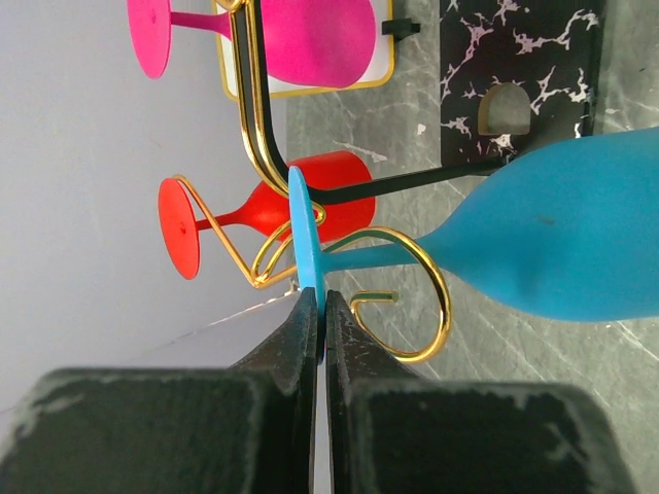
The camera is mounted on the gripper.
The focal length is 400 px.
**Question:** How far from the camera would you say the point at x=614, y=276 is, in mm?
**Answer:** 142 mm

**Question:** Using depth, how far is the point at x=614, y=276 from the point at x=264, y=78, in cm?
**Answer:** 17.6 cm

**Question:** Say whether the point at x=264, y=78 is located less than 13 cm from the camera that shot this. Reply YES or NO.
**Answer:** NO

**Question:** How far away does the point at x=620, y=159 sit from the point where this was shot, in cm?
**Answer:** 14.7 cm

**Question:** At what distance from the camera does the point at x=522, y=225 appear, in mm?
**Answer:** 148 mm

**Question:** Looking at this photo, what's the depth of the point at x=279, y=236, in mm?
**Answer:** 247 mm

